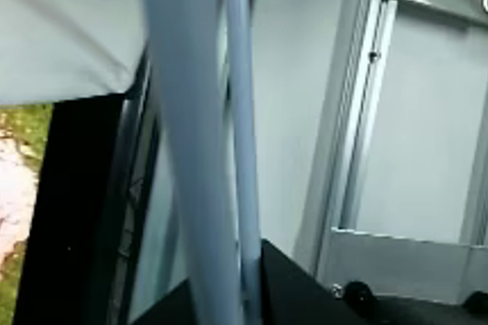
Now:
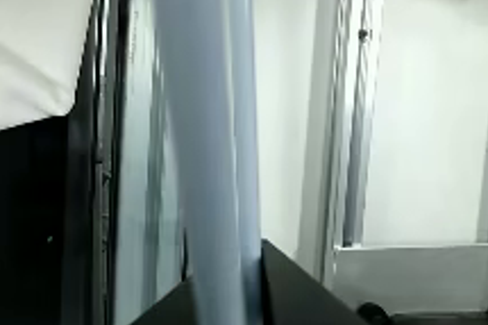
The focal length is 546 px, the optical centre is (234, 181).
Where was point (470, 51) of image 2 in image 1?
[464, 80]
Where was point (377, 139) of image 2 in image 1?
[378, 145]
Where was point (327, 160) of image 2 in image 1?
[334, 156]
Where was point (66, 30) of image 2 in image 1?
[136, 23]
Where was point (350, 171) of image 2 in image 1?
[352, 167]
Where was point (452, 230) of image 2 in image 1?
[438, 232]
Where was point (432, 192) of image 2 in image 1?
[422, 196]
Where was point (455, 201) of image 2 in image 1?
[442, 207]
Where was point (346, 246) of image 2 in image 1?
[341, 229]
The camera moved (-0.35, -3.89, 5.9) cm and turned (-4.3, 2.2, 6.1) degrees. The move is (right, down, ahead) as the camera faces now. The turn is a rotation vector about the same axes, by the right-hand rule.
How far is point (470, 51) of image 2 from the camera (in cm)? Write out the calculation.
In image 1: (464, 80)
Lens distortion: small
Without the rotation = (464, 80) rotated by (4.3, -2.2, -6.1) degrees = (430, 16)
Disparity in x = 430 - 470 = -40 px
Pixels from centre = 430 - 234 = 196 px
Depth = (focal length * move right - pixels from centre * move ahead) / disparity = (546 * (-0.35) - 196 * 5.9) / (-40) = (-191.1 - 1156.4) / (-40) = -1347.5 / (-40) = 33.7 cm
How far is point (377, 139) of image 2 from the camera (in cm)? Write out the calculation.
In image 1: (378, 145)
Lens distortion: small
Without the rotation = (378, 145) rotated by (4.3, -2.2, -6.1) degrees = (350, 90)
Disparity in y = 90 - 139 = -49 px
Pixels from centre = 90 - 181 = -91 px
Depth = (focal length * move down - pixels from centre * move ahead) / disparity = (546 * (-3.89) - (-91) * 5.9) / (-49) = (-2123.94 - (-536.9)) / (-49) = -1587.04 / (-49) = 32.4 cm
